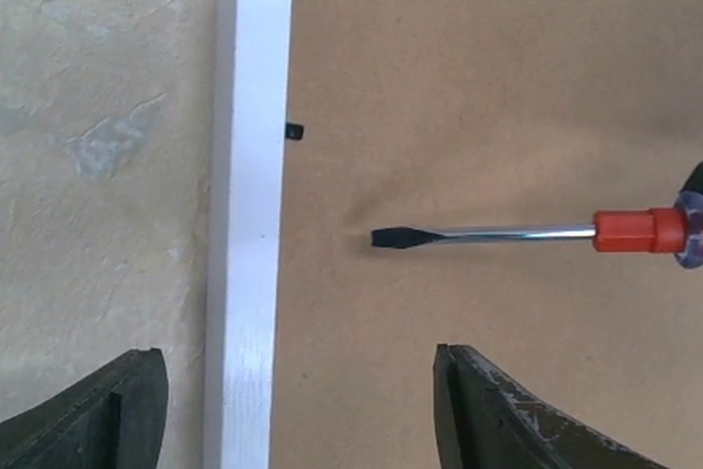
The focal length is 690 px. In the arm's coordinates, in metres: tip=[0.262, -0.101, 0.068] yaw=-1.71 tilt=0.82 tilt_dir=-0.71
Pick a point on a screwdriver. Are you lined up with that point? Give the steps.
Screwdriver: pixel (655, 230)
Where the gripper would land if lowered vertically: (220, 309)
Offset right in the image ≈ 0.095 m
Offset up in the image ≈ 0.023 m
Image right, in the arm's axes = (cos(yaw), sin(yaw)) = (cos(-1.71), sin(-1.71)) = (-0.139, -0.990)
Image up, in the arm's axes = (-sin(yaw), cos(yaw)) = (0.990, -0.139)
Move = offset right × image right + offset up × image up = 0.095 × (-0.139, -0.990) + 0.023 × (0.990, -0.139) = (0.010, -0.097) m
Target = tip + move = (0.262, -0.101) + (0.010, -0.097) = (0.272, -0.198) m
Length of the move = √(0.010² + (-0.097)²) = 0.098 m
Lined up (within 0.02 m)? 0.098 ≥ 0.02, so no
